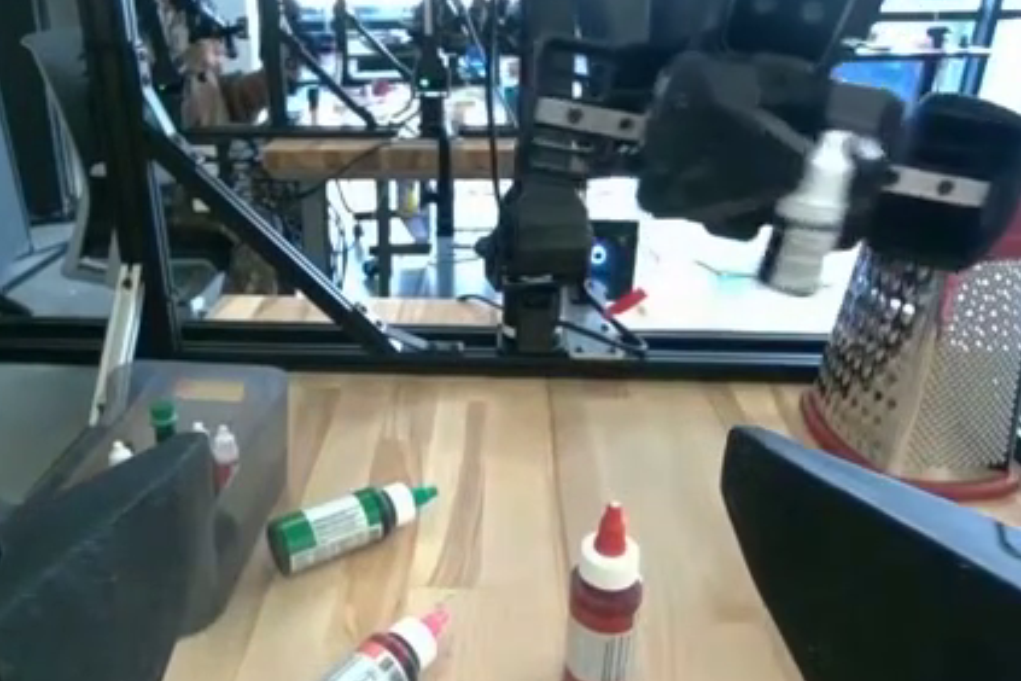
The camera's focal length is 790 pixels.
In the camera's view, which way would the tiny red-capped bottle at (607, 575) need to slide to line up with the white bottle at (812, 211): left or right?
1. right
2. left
1

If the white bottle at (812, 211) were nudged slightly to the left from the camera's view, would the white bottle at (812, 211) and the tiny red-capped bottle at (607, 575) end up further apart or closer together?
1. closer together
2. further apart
1

